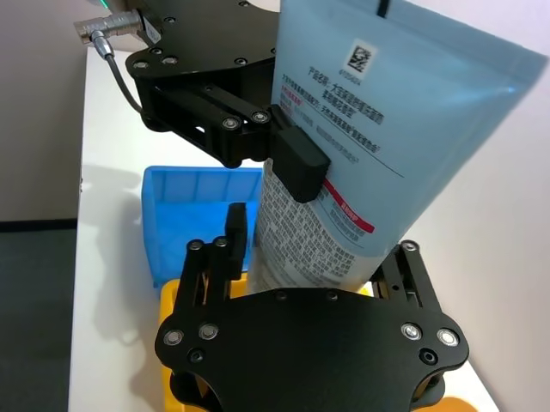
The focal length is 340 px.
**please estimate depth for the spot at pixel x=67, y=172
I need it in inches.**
Estimated at 40.8 in.

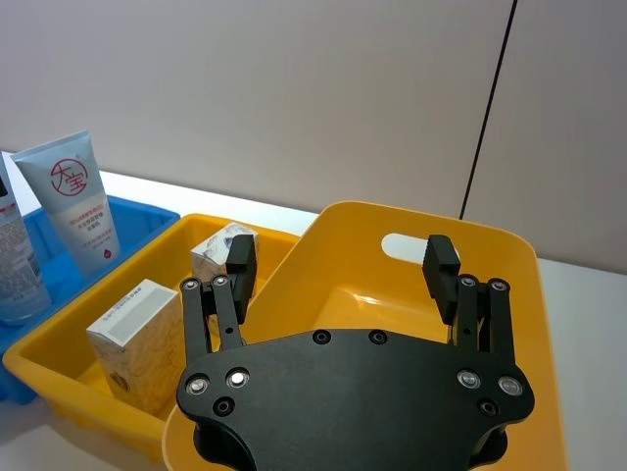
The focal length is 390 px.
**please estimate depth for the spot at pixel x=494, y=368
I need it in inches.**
Estimated at 4.6 in.

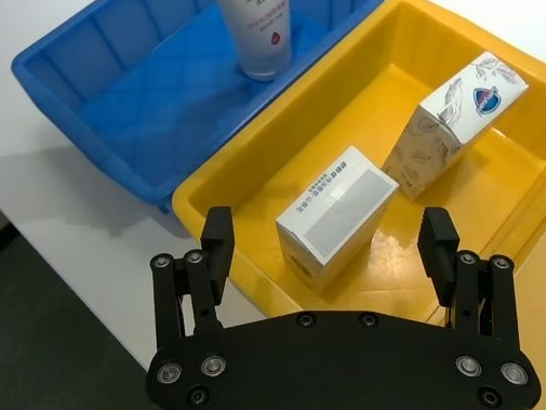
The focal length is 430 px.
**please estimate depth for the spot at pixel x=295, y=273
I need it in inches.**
Estimated at 11.5 in.

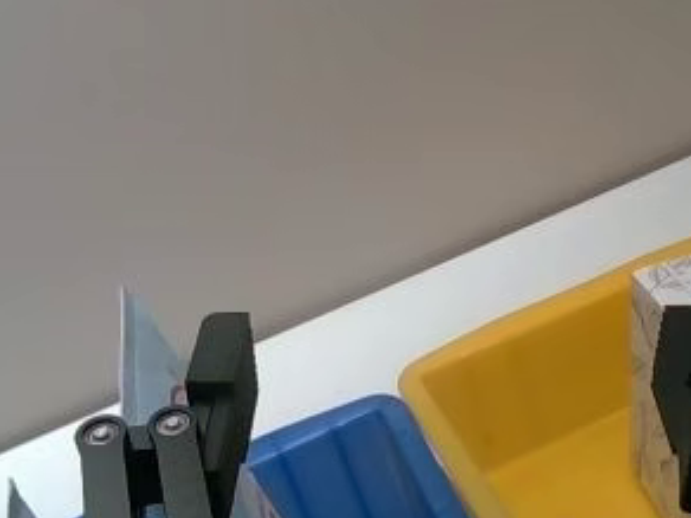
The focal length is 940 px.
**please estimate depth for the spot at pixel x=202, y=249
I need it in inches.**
Estimated at 20.5 in.

